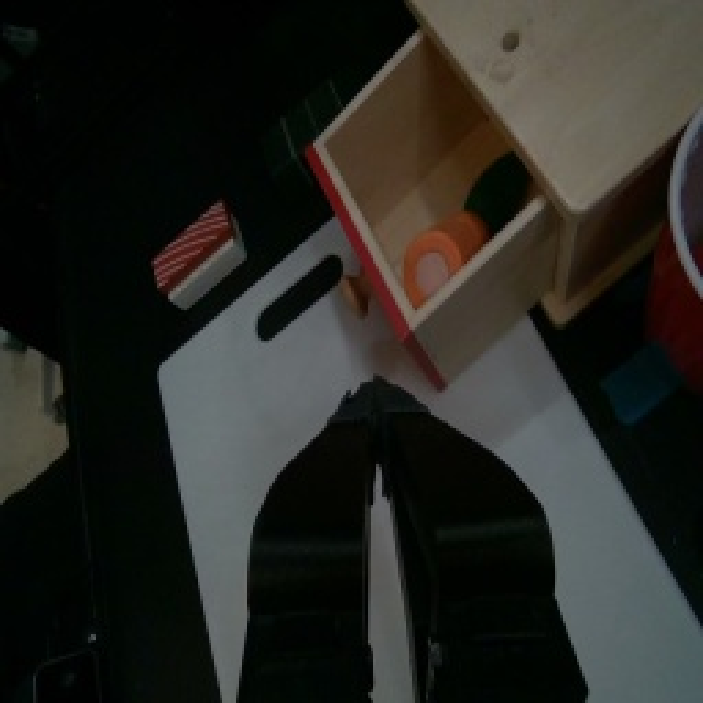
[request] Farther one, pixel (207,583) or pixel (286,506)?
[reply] Pixel (207,583).
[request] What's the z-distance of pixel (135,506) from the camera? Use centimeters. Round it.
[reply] ~32 cm.
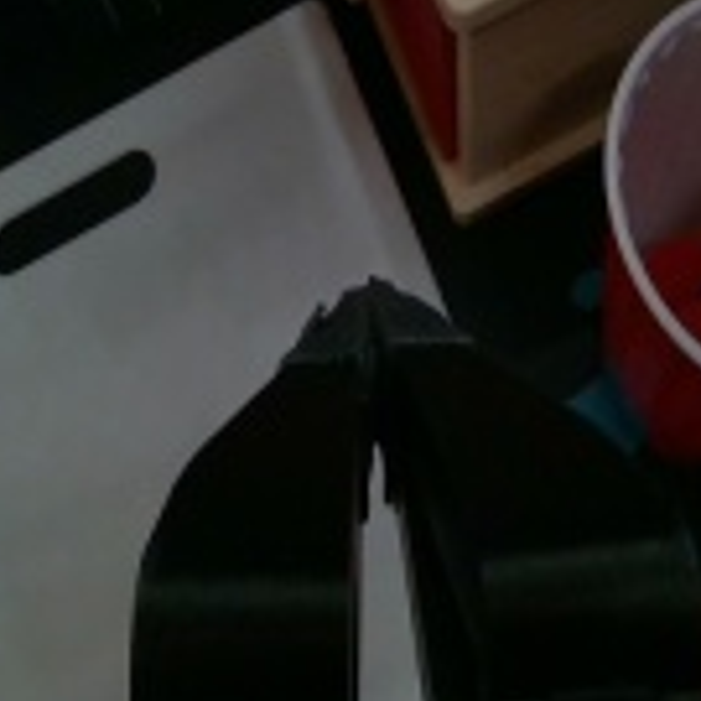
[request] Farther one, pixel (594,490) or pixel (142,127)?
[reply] Pixel (142,127).
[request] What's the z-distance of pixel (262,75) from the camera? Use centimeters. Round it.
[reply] ~34 cm.
